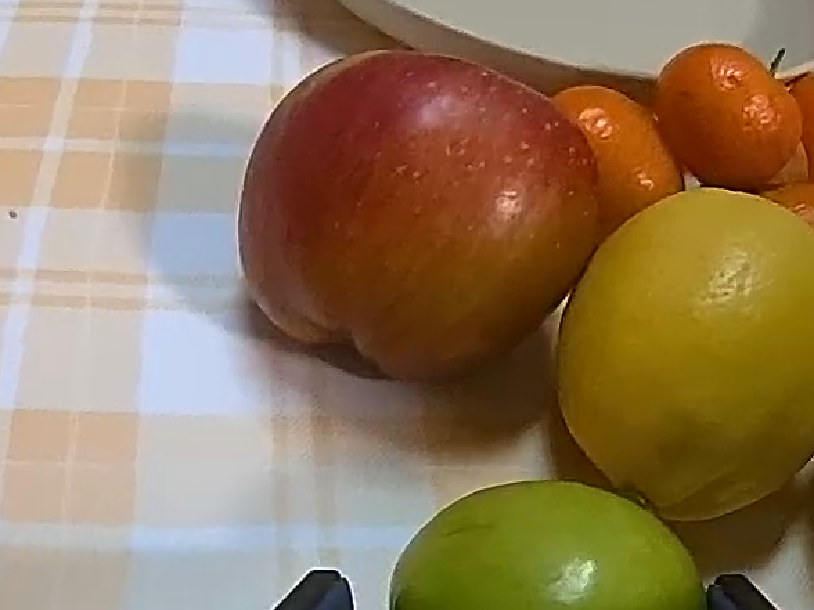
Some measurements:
The way the yellow fruit at x=708, y=335 must go, vertically in the frame, to land at the big red apple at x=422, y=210 is up.
In this photo, the way the yellow fruit at x=708, y=335 must go, left or right, to reach the big red apple is left.
